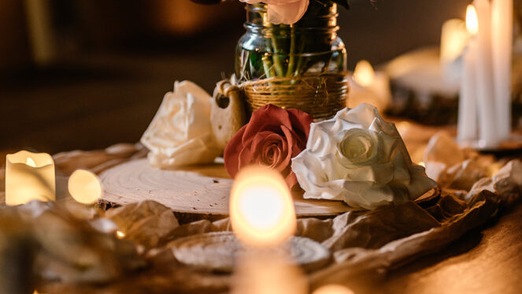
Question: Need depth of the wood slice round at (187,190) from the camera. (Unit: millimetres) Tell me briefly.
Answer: Somewhere near 1041 millimetres.

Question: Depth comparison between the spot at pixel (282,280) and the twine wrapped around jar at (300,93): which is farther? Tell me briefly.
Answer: The more distant is the twine wrapped around jar at (300,93).

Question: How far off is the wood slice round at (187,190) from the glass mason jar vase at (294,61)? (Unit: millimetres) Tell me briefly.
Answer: ~130 millimetres

